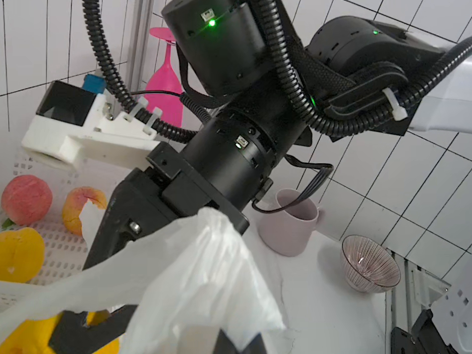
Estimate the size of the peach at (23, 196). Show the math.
True span ≈ 6.9 cm
Edge pixels: (9, 182), (43, 216)
Span in the image = √((43 - 9)² + (216 - 182)²) = 48 px
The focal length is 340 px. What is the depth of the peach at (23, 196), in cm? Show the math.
Distance from the camera = focal length · true span / span in the image = 340 · 6.9 / 48 = 48.9 cm
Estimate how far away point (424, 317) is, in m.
0.464
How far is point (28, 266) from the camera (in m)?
0.444
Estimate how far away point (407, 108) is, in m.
0.207
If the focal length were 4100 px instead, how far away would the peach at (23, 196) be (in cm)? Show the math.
Distance from the camera = focal length · true span / span in the image = 4100 · 6.9 / 48 = 589.4 cm
